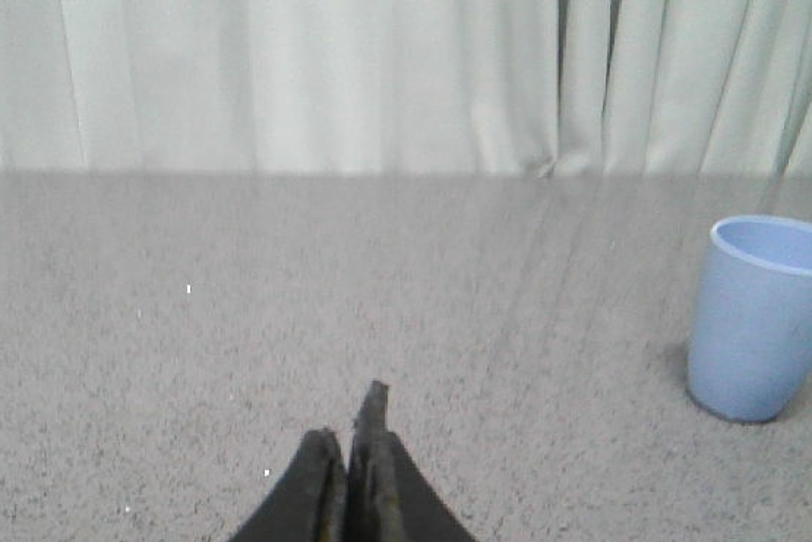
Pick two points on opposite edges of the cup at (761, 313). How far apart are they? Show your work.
Physical span ≈ 12.4 cm
Edges: (744, 420), (778, 217)
Span in the image = √((778 − 744)² + (420 − 217)²) = 206 px
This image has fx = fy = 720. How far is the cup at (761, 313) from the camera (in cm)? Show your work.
Depth = focal length × physical span ÷ span in the image = 720 × 12.4 ÷ 206 = 43.3 cm
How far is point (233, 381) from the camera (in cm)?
46.0
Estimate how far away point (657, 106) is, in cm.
81.4
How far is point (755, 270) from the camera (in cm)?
38.4
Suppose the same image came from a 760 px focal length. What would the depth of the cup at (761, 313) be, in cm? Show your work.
Depth = focal length × physical span ÷ span in the image = 760 × 12.4 ÷ 206 = 45.7 cm
